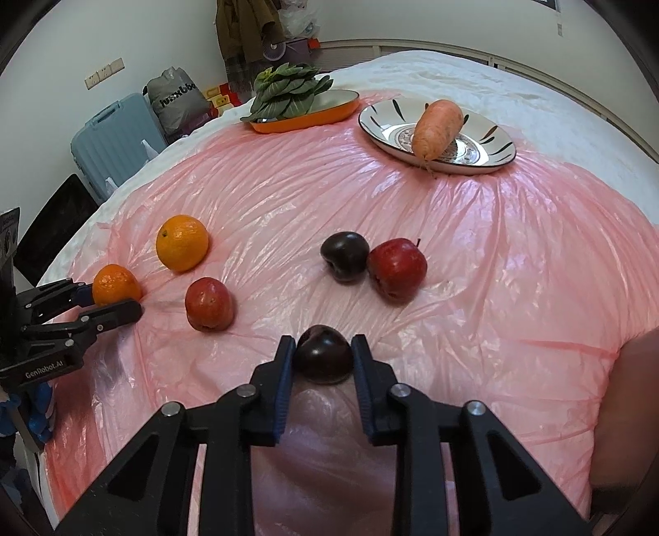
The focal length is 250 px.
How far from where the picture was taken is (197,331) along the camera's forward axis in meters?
0.146

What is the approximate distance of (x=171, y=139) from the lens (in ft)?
3.531

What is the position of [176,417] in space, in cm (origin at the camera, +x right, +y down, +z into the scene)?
(-4.6, 4.4, 6.0)

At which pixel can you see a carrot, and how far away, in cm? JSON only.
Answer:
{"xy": [438, 128], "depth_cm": 18.4}

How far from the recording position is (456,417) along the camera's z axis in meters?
0.065

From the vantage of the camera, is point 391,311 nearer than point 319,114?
Yes

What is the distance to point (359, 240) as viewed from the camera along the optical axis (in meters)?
0.140

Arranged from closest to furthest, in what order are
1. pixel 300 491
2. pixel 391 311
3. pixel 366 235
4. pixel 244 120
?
pixel 300 491 → pixel 391 311 → pixel 366 235 → pixel 244 120

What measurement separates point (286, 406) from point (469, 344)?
0.301ft

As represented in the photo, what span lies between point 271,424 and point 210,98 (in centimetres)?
182.9

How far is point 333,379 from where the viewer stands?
0.351 feet

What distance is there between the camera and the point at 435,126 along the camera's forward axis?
186 millimetres

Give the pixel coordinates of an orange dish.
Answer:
(330,107)

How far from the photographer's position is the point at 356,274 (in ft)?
0.470

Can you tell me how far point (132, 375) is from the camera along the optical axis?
5.01 inches

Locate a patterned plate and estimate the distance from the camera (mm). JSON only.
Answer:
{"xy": [486, 155], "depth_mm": 213}

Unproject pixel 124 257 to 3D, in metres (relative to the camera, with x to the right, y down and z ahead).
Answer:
(-0.195, -0.019, 0.192)

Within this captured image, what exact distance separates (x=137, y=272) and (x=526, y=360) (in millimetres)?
283

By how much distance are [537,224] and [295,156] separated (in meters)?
0.228

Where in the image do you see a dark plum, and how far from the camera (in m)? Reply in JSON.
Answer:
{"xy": [324, 355], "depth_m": 0.104}

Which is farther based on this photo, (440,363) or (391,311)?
(391,311)
